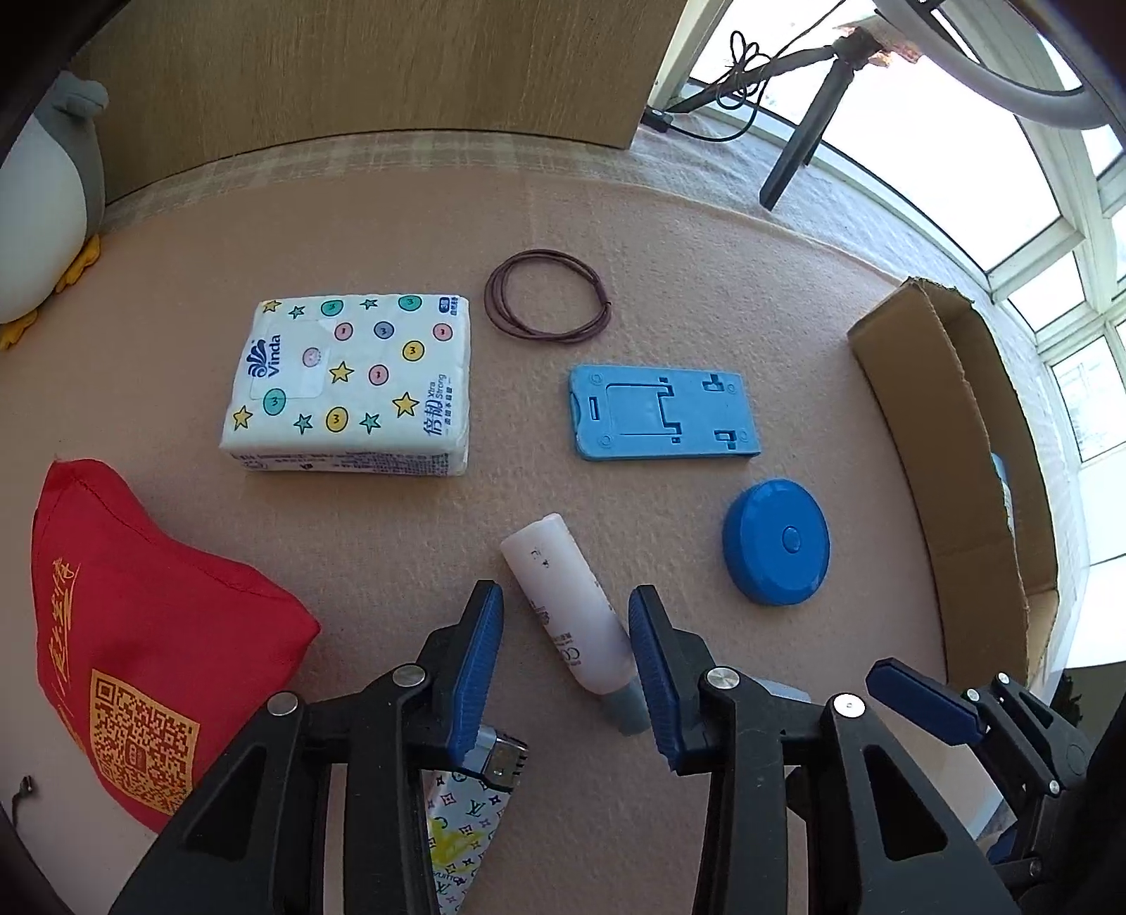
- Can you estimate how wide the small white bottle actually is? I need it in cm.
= 1.9
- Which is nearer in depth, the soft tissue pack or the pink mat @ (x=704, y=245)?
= soft tissue pack
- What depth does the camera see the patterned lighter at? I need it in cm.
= 9.5
